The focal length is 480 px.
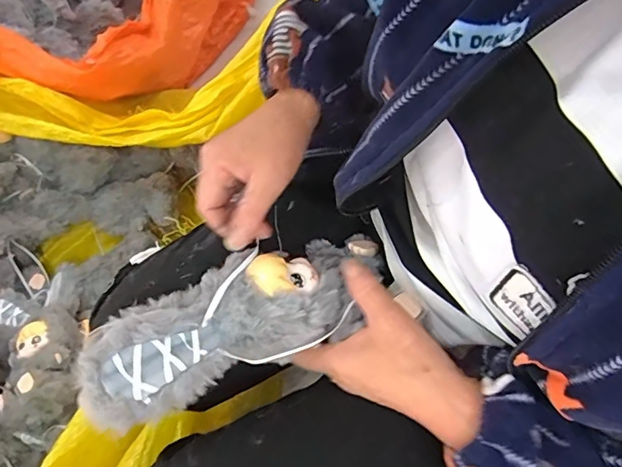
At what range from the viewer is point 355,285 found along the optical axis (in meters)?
0.333

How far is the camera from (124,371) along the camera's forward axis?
0.965 feet

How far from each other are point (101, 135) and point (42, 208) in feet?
0.523

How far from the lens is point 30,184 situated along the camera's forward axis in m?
0.775

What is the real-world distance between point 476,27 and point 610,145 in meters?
0.075

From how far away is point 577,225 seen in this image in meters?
0.206

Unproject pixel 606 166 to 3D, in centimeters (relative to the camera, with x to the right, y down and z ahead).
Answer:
(12.0, -2.7, 19.7)

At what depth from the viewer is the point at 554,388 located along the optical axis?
234 millimetres

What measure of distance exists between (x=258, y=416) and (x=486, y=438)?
0.153 m

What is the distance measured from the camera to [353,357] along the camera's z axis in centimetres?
31.9

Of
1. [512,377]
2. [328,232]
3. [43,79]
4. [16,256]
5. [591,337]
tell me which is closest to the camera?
[591,337]

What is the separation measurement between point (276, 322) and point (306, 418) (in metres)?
0.067

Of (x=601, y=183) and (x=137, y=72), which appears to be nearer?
(x=601, y=183)

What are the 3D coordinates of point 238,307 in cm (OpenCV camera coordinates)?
(-4.6, 4.8, 31.2)

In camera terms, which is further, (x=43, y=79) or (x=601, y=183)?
(x=43, y=79)

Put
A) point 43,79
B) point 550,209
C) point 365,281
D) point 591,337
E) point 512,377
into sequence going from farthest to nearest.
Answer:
1. point 43,79
2. point 365,281
3. point 512,377
4. point 550,209
5. point 591,337

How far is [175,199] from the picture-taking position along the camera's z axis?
2.562 feet

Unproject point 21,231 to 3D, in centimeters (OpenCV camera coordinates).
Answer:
(-43.2, -0.4, 72.4)

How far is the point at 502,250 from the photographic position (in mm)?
231

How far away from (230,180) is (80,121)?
1.512 feet

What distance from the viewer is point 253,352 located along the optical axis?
321 mm

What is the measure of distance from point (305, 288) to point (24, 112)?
0.555 meters
